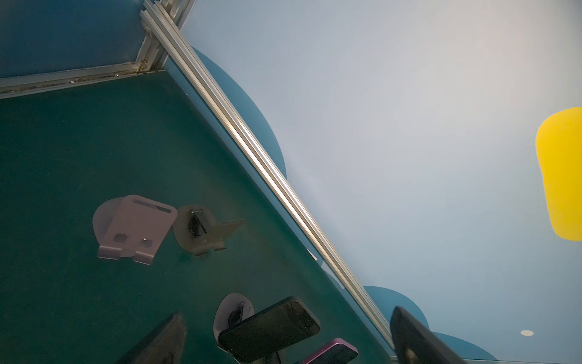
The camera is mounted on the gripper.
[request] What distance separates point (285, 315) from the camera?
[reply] roughly 269 millimeters
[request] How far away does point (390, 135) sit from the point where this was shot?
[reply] roughly 381 millimeters
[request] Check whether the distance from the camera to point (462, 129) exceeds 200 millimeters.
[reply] yep
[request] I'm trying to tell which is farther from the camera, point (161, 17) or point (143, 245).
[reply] point (161, 17)
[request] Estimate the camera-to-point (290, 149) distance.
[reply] roughly 462 millimeters
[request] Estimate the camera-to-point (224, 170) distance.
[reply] roughly 464 millimeters
